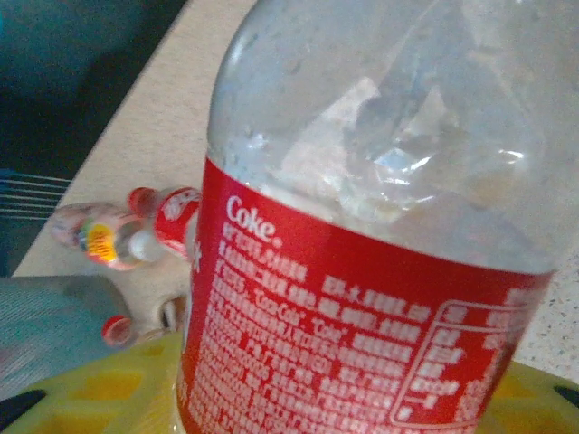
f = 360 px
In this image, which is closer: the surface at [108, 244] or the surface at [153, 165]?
surface at [108, 244]
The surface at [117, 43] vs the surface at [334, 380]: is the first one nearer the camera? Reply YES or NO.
NO
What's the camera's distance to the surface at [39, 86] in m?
0.399
